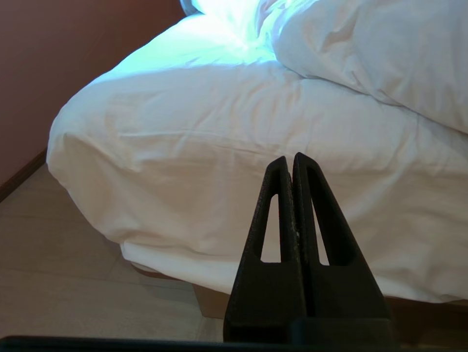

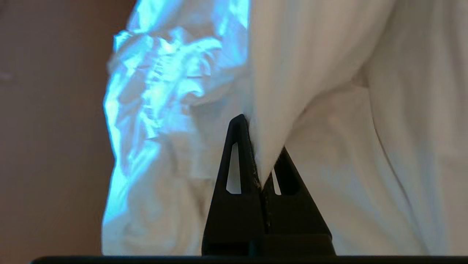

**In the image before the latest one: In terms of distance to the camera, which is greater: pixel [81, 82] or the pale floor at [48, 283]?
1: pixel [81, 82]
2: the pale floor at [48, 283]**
1

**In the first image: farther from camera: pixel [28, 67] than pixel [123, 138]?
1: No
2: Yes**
2

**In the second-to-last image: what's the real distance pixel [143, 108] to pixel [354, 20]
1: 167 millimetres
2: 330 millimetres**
2

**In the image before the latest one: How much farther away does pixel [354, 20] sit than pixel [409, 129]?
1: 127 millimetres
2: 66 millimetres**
2

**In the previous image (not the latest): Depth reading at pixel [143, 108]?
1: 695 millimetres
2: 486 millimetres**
2

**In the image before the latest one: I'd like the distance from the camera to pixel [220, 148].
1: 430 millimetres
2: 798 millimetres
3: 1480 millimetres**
1

